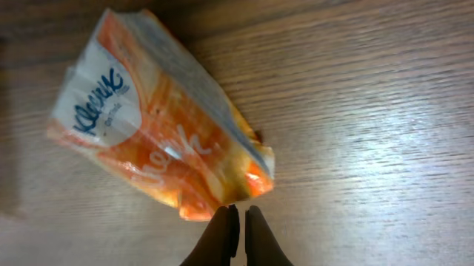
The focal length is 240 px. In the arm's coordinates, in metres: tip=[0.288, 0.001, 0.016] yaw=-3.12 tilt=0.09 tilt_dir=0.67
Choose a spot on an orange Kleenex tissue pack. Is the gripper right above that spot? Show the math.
Orange Kleenex tissue pack: at (208, 165)
Going straight down, the gripper lands at: (239, 173)
Gap right in the image ~ -0.013 m
Gap up in the image ~ 0.014 m
Image right, in the arm's axes = (cos(yaw), sin(yaw)) = (cos(-3.12), sin(-3.12)) = (-1.000, -0.022)
Image up, in the arm's axes = (-sin(yaw), cos(yaw)) = (0.022, -1.000)
Move = gap right * image right + gap up * image up = -0.013 * (-1.000, -0.022) + 0.014 * (0.022, -1.000) = (0.013, -0.014) m
New position = tip + move = (0.288, 0.001) + (0.013, -0.014) = (0.301, -0.013) m
Distance to move = sqrt(0.013**2 + (-0.014)**2) = 0.019 m
Lined up (within 0.02 m)? 0.019 < 0.02, so yes
